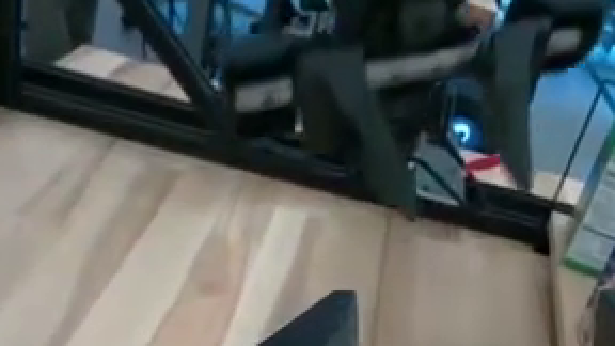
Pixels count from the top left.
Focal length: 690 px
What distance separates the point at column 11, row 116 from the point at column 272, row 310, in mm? The distance is about 324 mm.
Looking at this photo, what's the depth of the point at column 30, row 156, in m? Roughly 0.62 m.
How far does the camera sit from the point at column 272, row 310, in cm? Looks like 51 cm.
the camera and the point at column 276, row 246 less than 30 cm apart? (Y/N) N
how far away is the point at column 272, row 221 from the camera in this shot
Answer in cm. It's roughly 61 cm from the lens.
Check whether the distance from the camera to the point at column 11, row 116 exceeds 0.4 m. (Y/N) Y
